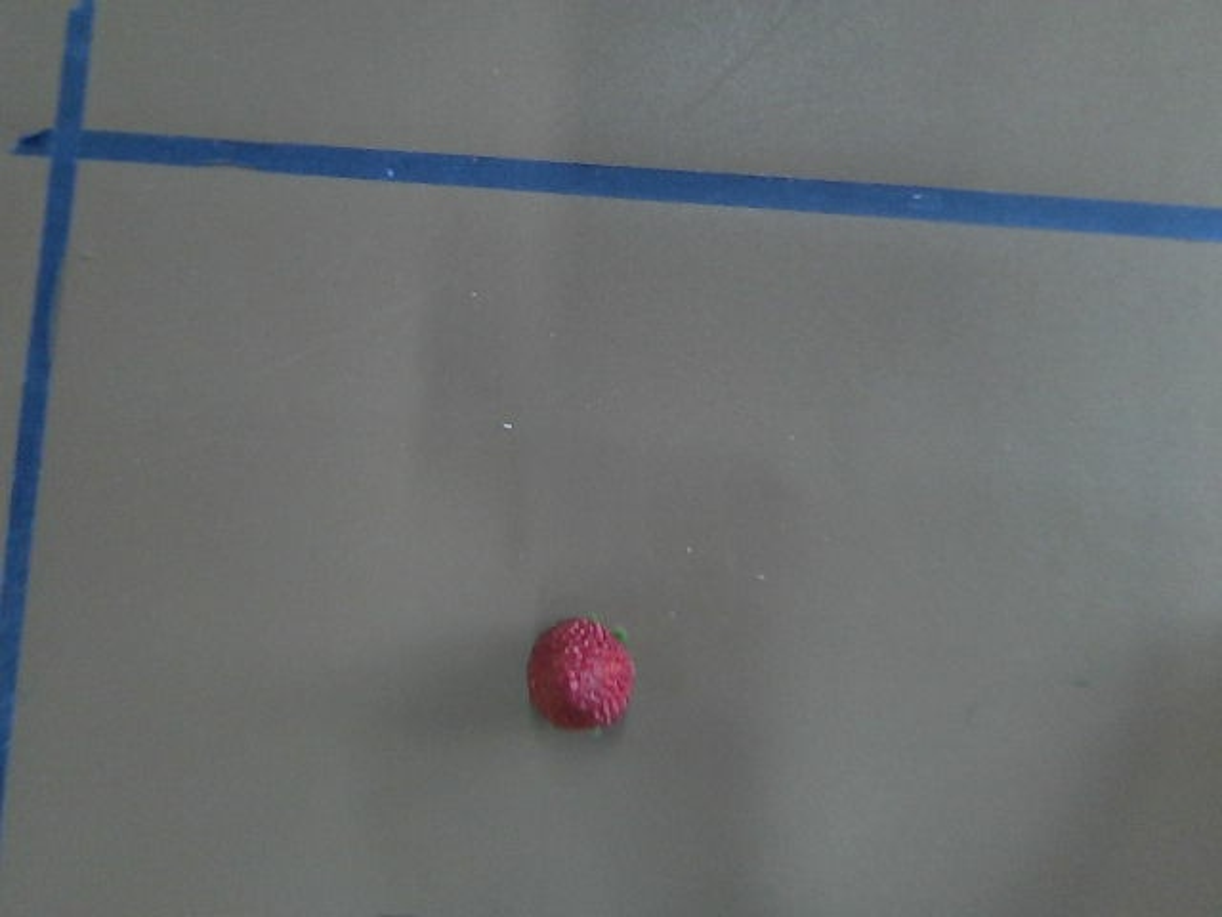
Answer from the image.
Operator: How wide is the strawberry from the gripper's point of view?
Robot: 3.1 centimeters
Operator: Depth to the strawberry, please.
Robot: 24.8 centimeters
